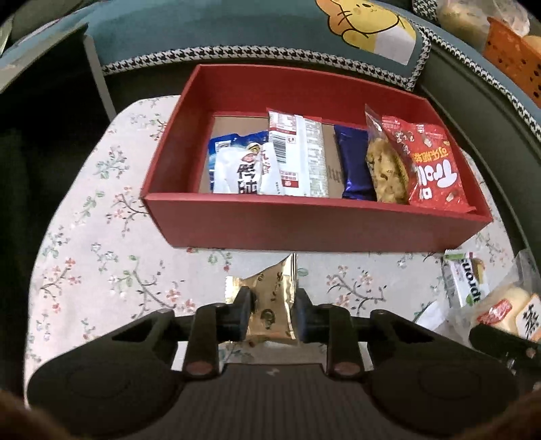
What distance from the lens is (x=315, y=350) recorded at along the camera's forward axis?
0.569 feet

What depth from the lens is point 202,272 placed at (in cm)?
19.3

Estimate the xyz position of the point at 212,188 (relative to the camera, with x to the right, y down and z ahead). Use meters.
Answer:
(-0.053, -0.041, 0.215)

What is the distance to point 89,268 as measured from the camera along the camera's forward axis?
0.593 feet

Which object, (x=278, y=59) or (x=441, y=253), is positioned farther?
(x=278, y=59)

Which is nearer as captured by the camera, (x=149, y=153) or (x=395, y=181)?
(x=395, y=181)

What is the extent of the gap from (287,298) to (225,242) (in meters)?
0.072

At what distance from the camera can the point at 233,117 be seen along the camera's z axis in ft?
0.905

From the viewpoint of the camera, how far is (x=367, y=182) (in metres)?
0.230

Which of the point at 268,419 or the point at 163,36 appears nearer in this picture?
the point at 268,419

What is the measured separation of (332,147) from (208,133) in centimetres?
14.1

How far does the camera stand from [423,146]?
18.5 cm

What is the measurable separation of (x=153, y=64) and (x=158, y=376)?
1.634ft

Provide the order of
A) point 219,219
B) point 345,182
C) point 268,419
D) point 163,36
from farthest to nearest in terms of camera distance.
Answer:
point 163,36 > point 345,182 > point 219,219 > point 268,419

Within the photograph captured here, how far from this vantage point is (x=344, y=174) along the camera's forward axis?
0.240 meters

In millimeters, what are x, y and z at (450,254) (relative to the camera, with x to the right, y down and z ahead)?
(177, 19, 205)

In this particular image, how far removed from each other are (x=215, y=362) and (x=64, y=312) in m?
0.196

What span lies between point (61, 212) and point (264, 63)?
0.426 meters

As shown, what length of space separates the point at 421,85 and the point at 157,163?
2.028 ft

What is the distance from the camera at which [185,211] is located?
0.494 ft

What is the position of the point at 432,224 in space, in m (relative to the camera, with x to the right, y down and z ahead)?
(0.124, -0.008, 0.167)

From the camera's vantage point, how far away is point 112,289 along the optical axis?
17.7 centimetres

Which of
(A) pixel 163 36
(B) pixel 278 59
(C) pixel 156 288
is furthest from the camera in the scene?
(B) pixel 278 59
